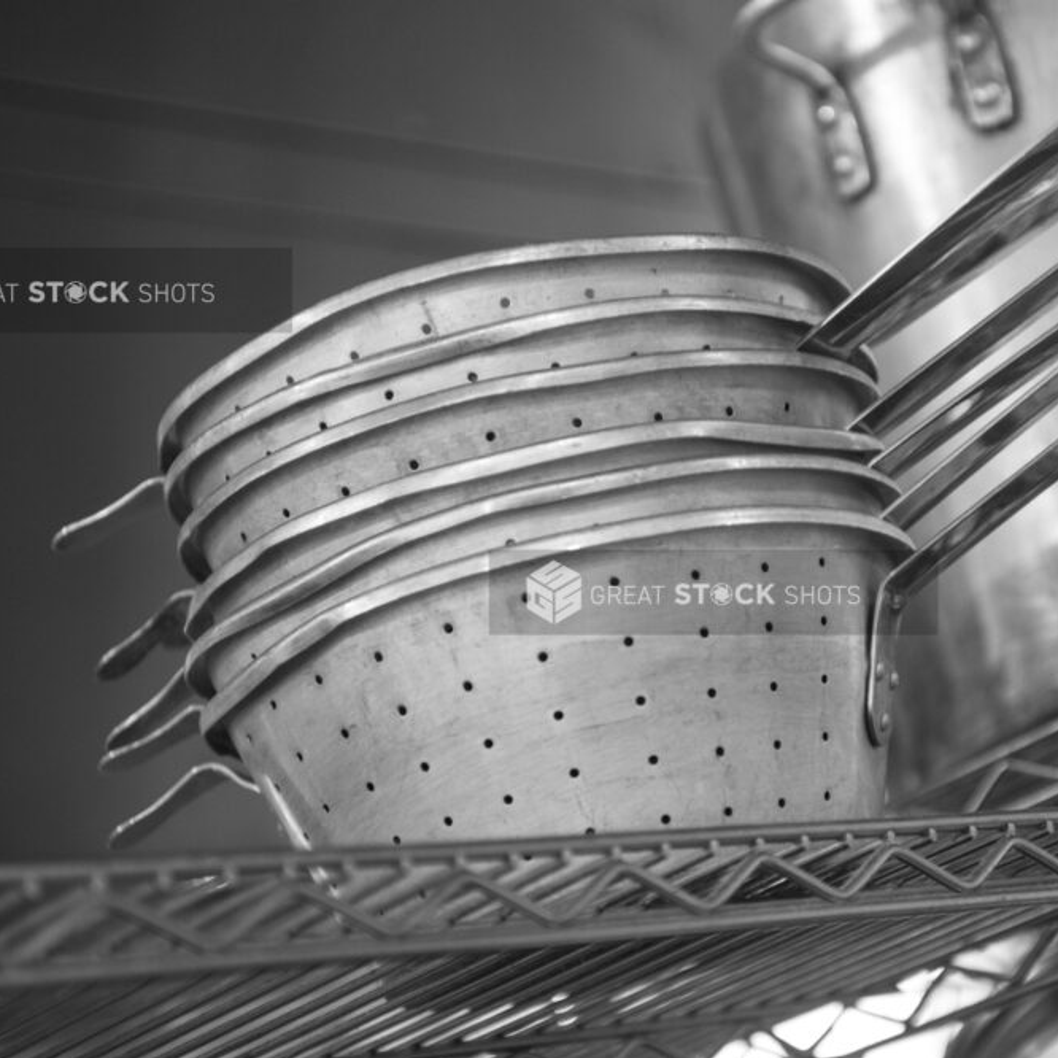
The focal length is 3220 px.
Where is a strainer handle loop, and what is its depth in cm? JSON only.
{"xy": [1004, 200], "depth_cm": 134.6}
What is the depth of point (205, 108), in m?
1.813
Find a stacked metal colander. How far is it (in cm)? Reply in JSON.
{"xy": [636, 504], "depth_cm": 127.5}
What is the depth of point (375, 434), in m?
1.275
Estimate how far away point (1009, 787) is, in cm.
166.8
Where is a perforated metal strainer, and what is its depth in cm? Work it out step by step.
Location: (475, 366)
Endpoints: (177, 456), (806, 313)
Size in pixels = √((806 − 177)² + (456 − 313)²) = 645 px
True size ≈ 25.9 cm
Distance from the camera = focal length × true size / size in pixels = 3220 × 25.9 / 645 = 129.3 cm
